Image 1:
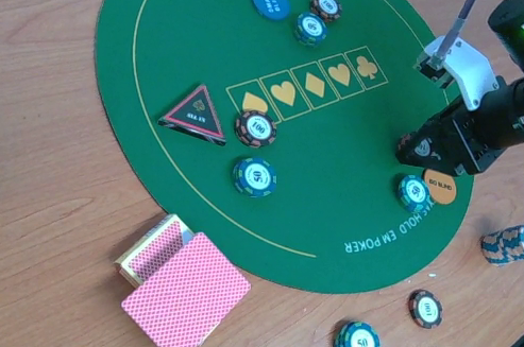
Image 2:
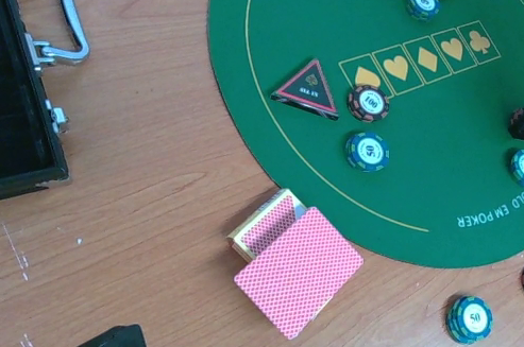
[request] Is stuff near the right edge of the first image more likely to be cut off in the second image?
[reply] Yes.
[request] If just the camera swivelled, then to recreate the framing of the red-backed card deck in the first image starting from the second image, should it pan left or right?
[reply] Right.
